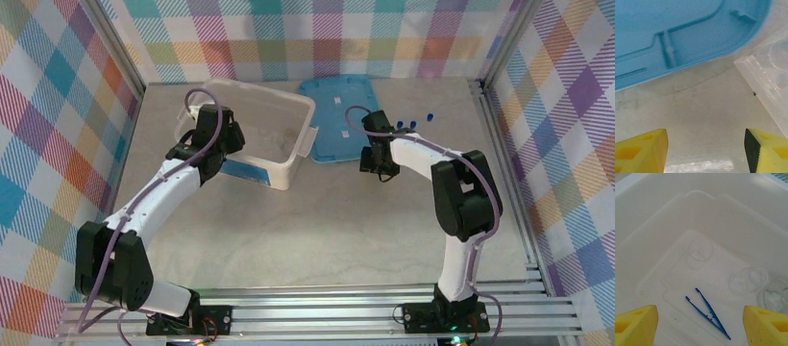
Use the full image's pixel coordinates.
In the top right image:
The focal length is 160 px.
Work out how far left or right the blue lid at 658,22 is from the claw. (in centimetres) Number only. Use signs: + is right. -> -3.0
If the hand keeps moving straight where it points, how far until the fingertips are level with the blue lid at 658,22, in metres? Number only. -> 0.036
